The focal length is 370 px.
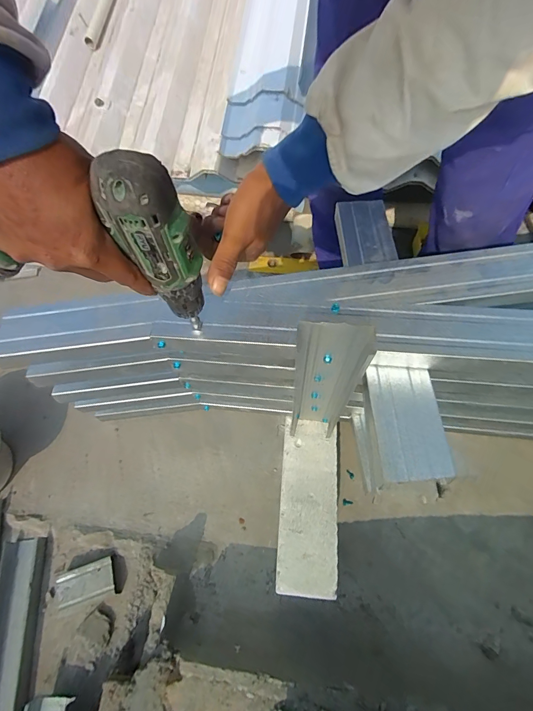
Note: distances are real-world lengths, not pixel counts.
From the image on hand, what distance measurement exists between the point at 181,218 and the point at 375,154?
16.9 cm

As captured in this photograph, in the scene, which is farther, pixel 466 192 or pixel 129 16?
pixel 129 16

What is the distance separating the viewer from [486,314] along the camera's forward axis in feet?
1.474

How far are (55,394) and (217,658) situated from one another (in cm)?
53.6

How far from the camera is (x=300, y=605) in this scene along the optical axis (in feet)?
2.439

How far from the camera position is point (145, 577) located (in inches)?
30.10

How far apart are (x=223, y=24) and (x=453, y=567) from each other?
4.799ft

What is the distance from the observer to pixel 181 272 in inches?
12.34

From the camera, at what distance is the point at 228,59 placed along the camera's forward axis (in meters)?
0.945

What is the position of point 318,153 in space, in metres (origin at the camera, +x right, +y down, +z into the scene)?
(0.046, -0.176, 0.322)

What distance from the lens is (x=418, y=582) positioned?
0.762 metres

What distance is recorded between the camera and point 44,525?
82.5cm

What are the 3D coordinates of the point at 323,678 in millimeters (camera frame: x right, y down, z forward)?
(101, 571, 652)

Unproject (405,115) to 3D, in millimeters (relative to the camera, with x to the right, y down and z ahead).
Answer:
(106, -183, 281)

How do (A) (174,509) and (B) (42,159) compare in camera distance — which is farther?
(A) (174,509)

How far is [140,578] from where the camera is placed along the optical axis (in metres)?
0.772

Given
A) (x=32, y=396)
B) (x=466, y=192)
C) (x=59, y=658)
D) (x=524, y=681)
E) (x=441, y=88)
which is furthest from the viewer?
(x=32, y=396)

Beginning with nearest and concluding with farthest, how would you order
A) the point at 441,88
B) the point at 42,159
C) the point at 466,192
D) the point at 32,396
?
1. the point at 42,159
2. the point at 441,88
3. the point at 466,192
4. the point at 32,396

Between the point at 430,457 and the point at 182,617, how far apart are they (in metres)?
0.604

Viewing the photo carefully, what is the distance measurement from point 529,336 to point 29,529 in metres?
1.010

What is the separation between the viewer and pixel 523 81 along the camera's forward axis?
0.904 ft

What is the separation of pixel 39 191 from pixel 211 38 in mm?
1079

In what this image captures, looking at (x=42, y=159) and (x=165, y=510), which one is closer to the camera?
(x=42, y=159)
